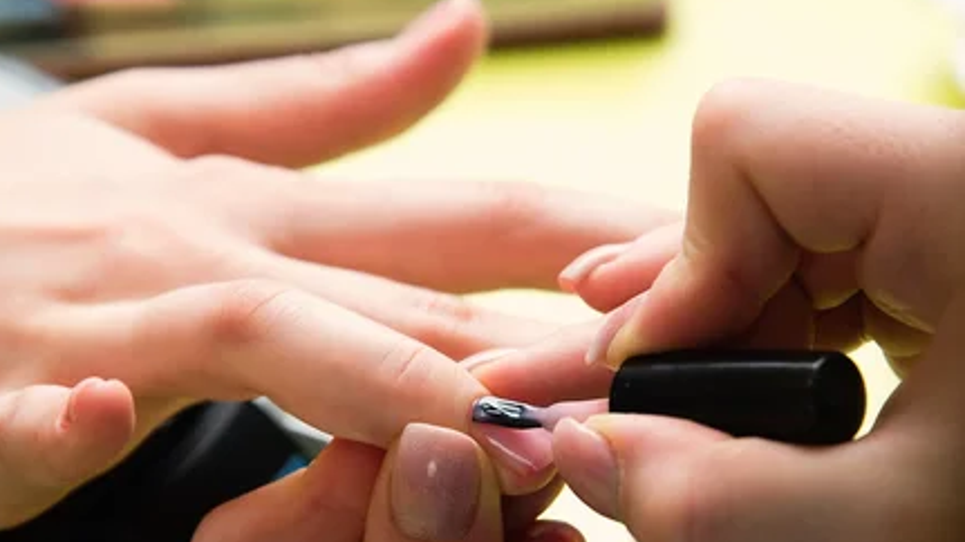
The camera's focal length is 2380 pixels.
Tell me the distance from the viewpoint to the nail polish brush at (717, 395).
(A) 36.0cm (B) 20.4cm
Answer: A
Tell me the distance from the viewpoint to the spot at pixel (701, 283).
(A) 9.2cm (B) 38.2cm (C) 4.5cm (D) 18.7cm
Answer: B
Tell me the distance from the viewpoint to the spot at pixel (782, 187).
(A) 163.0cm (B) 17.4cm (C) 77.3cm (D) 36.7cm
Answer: D
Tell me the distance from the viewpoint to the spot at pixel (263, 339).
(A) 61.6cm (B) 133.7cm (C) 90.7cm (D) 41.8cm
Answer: D
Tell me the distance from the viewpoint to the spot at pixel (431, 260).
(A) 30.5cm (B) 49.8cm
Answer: B
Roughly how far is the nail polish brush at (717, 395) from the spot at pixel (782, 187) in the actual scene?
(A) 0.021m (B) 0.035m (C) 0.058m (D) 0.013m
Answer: B
